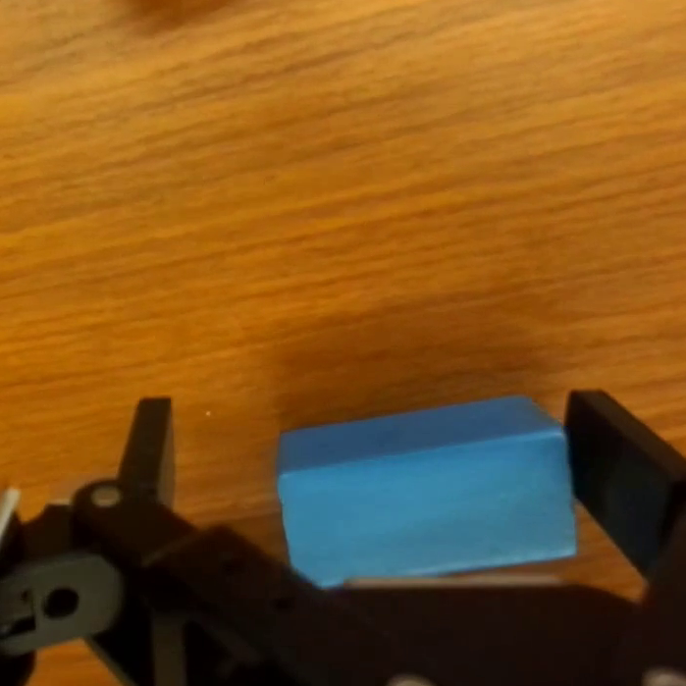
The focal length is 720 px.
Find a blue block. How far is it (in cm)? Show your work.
Position in the image: (426, 493)
Opposite edges: (283, 515), (569, 472)
Span in the image = sqrt((569 - 283)**2 + (515 - 472)**2) = 289 px
True span ~ 5.8 cm
Depth = focal length * true span / span in the image = 720 * 5.8 / 289 = 14.4 cm
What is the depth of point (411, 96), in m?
0.16
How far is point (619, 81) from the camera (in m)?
0.16
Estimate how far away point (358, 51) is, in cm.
16.3
